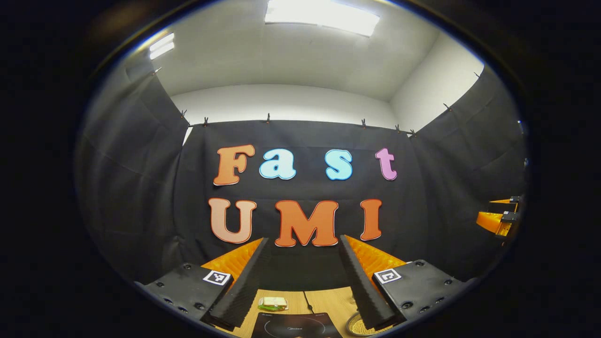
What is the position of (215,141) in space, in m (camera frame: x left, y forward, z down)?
(0.628, 0.971, -0.240)

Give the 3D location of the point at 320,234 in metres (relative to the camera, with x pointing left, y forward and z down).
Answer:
(-0.111, 0.738, 0.396)

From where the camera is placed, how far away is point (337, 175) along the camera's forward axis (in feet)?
2.912

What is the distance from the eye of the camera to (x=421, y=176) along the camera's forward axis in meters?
0.892

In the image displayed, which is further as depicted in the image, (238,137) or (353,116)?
(353,116)

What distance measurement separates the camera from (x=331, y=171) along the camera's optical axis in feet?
2.944

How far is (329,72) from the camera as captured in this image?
6.259 ft

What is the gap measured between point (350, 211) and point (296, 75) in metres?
2.384

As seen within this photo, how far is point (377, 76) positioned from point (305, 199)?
2567 millimetres

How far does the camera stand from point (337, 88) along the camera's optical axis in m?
2.268

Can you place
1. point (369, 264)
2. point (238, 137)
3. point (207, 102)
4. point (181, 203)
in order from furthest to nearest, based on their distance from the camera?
point (207, 102), point (238, 137), point (181, 203), point (369, 264)

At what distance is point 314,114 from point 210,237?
2.044 m

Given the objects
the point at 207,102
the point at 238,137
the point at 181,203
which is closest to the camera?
the point at 181,203

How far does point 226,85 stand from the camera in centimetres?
207.0

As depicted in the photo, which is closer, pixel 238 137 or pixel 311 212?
pixel 311 212

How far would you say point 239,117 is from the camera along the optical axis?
6.218 feet

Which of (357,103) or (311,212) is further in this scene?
(357,103)

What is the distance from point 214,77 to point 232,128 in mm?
1892

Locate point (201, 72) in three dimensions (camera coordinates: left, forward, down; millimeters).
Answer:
(1697, 1593, -1886)

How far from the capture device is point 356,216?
0.784 m

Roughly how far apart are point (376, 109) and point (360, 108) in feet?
1.189

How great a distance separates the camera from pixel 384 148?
3.350ft

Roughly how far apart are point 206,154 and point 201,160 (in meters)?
0.061
